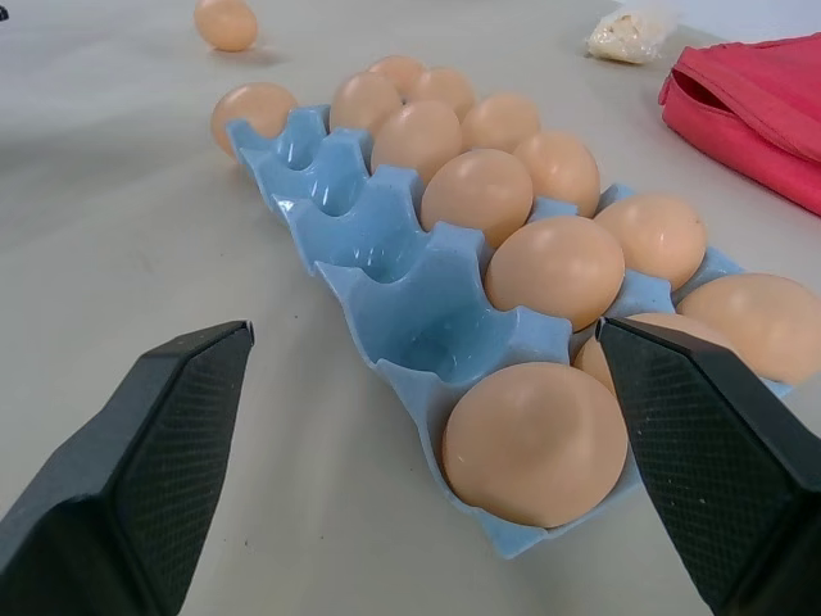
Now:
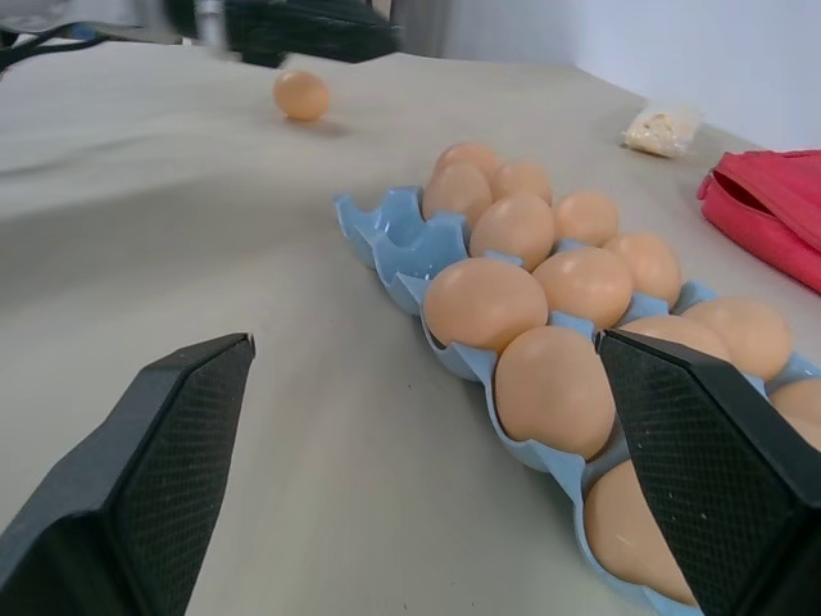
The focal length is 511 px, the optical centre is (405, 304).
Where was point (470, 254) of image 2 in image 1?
[371, 172]
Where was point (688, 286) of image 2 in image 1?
[610, 191]
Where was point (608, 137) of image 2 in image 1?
[572, 48]
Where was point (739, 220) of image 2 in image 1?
[697, 121]
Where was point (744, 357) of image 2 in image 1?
[653, 260]
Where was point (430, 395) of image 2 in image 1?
[315, 322]
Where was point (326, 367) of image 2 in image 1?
[204, 300]
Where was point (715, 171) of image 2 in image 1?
[674, 70]
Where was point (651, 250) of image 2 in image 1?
[563, 151]
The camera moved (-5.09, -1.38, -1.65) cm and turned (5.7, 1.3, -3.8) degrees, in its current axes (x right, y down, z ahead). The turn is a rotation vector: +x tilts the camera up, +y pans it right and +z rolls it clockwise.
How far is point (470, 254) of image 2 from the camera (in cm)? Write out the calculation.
Match in image 1: (371, 172)
Lens distortion: small
Corrected for the turn = (371, 172) rotated by (-5.7, -1.3, 3.8) degrees = (367, 223)
Shift in x = 367 - 470 = -103 px
Pixels from centre = 367 - 405 = -38 px
Depth = (focal length × move right - pixels from centre × move ahead) / shift = (511 × (-5.09) - (-38) × (-1.65)) / (-103) = (-2600.99 - 62.7) / (-103) = -2663.69 / (-103) = 25.9 cm
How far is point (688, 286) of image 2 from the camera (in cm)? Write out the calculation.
Match in image 1: (610, 191)
Lens distortion: small
Corrected for the turn = (610, 191) rotated by (-5.7, -1.3, 3.8) degrees = (599, 257)
Shift in x = 599 - 688 = -89 px
Pixels from centre = 599 - 405 = 194 px
Depth = (focal length × move right - pixels from centre × move ahead) / shift = (511 × (-5.09) - 194 × (-1.65)) / (-89) = (-2600.99 - (-320.1)) / (-89) = -2280.89 / (-89) = 25.6 cm
